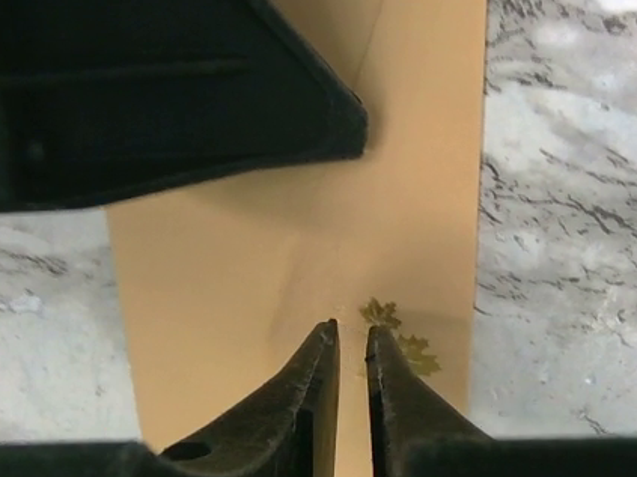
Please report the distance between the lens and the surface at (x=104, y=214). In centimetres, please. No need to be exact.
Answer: 19 cm
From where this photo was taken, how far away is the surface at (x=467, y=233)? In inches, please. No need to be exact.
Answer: 6 in
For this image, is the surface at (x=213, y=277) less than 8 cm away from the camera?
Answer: no
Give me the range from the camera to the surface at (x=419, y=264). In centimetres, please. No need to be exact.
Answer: 16 cm
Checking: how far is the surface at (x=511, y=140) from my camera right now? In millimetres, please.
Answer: 145 mm
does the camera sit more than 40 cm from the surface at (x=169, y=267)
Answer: no
